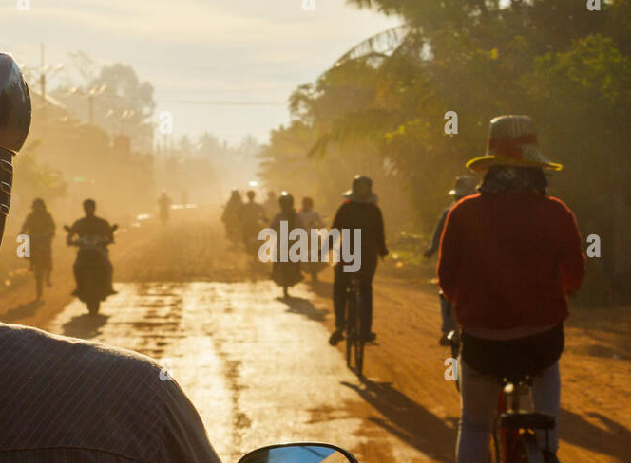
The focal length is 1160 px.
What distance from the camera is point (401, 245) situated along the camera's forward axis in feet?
111

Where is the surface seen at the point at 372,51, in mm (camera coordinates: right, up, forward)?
(1880, 5972, 38809)

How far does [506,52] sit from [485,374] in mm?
23525

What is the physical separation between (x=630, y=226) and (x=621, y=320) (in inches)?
164

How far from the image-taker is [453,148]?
2756 centimetres

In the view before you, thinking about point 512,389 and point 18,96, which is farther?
point 512,389

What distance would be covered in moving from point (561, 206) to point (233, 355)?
346 inches

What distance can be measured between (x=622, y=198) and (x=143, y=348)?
37.9 feet

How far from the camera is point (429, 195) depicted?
29.4 m

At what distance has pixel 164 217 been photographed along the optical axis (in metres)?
60.0

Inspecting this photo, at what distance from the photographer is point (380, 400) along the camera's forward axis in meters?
10.9

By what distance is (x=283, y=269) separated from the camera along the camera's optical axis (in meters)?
22.3

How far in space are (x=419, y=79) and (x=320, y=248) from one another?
21.3 ft

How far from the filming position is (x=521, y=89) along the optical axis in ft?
82.5

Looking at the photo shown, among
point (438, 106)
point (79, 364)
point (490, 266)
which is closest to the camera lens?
point (79, 364)

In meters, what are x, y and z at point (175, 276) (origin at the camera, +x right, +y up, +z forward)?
(-3.18, -1.03, 26.20)

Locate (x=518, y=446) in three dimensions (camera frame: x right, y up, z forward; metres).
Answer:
(0.93, -0.99, 5.28)

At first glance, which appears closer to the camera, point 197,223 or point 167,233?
point 167,233

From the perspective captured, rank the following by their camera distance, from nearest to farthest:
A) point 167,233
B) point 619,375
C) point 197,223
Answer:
point 619,375
point 167,233
point 197,223

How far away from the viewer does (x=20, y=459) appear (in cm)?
118

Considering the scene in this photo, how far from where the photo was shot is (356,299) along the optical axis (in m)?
12.8

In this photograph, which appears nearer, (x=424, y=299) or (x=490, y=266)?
(x=490, y=266)

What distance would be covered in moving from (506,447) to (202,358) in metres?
8.54
